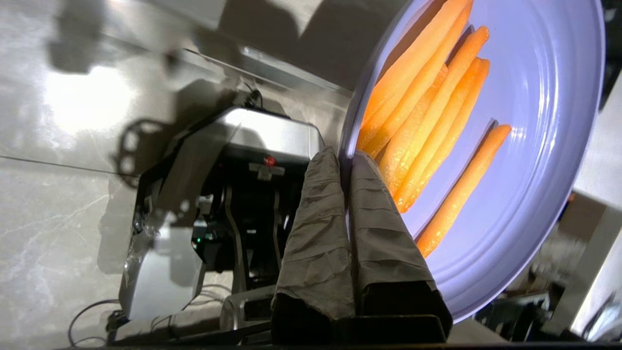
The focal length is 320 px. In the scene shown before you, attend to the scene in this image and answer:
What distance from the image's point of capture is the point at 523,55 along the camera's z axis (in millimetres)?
178

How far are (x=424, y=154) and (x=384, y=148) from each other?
0.03 m

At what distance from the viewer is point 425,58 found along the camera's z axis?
13.7 centimetres

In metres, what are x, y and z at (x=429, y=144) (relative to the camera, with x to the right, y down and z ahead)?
(0.059, -0.018, 0.157)

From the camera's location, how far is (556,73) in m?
0.19

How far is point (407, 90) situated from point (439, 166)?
0.155ft

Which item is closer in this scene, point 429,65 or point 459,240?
point 429,65

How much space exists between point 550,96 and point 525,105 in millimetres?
16

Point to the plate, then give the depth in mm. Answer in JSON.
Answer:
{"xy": [544, 146], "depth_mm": 207}

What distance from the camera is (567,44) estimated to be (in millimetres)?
178

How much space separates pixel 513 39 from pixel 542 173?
0.09 metres

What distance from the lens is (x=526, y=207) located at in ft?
0.70

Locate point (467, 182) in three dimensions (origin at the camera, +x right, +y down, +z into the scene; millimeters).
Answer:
(92, 1, 184)

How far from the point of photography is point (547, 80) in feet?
0.62

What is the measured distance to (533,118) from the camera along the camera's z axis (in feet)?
0.66

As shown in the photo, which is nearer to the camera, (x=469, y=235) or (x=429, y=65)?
(x=429, y=65)

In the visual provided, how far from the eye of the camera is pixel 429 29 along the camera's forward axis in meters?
0.14

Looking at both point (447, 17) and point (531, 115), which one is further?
point (531, 115)
